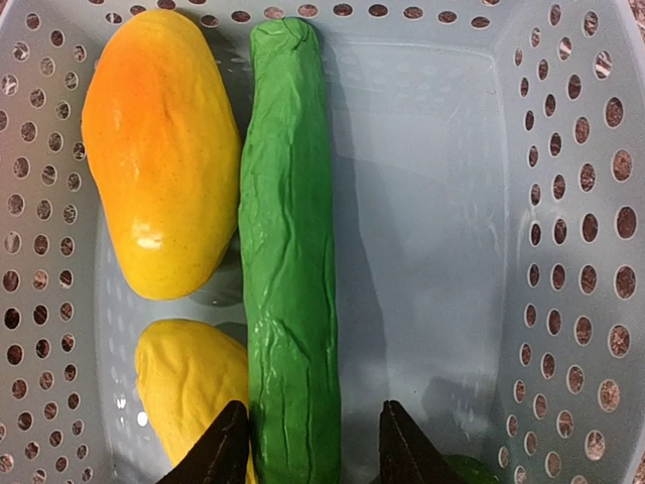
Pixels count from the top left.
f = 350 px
Could you work out the full three-part move from my fingertips to the basket at 487,118?
7.6 centimeters to the right, 7.9 centimeters up and 8.2 centimeters forward in the gripper frame.
how far in front of the tool tip is the dark green vegetable at 285,182, along the approach
Roughly 4.0 centimeters.
Per the end effector's camera, does it need to go up or down to point at the dark green vegetable at 285,182?
I'd say up.
The dark green vegetable at 285,182, left or right of the fingertips, and how much?
Maybe 0.9 centimeters to the left.
